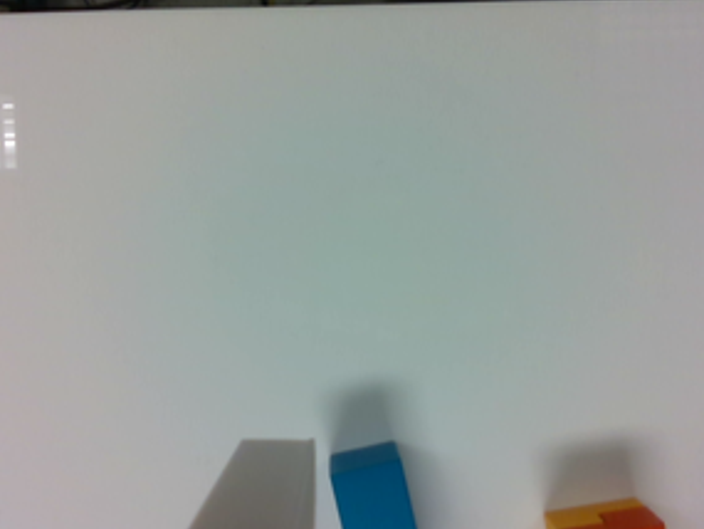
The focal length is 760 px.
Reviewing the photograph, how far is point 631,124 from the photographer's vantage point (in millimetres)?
322

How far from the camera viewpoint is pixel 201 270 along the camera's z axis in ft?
1.064

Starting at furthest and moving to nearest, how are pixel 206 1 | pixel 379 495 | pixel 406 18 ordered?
pixel 206 1
pixel 406 18
pixel 379 495

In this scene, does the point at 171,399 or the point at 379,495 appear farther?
the point at 171,399

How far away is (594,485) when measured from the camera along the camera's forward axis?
0.328 meters

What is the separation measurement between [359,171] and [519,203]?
7.0cm

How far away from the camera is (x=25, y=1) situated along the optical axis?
125.1cm

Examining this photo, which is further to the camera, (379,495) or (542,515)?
(542,515)

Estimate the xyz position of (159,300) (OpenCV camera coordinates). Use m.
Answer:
(-0.082, 0.015, 0.325)

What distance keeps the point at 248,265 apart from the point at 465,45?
0.431ft

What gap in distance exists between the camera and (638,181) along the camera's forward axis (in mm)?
323

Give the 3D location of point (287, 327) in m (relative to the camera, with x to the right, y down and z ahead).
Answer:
(-0.028, 0.027, 0.325)

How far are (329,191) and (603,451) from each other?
0.162 m

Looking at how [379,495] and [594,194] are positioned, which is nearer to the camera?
[379,495]

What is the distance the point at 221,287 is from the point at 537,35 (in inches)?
6.75

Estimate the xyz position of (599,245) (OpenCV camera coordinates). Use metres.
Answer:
(0.105, -0.008, 0.324)

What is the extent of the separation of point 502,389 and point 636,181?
0.344 ft

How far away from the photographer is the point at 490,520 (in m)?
0.329

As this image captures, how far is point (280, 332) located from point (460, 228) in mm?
89

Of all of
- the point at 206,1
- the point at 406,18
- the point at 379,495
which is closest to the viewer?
the point at 379,495

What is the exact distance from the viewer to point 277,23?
0.322 m

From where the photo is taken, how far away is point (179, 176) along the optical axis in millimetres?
323

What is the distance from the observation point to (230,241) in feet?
1.062
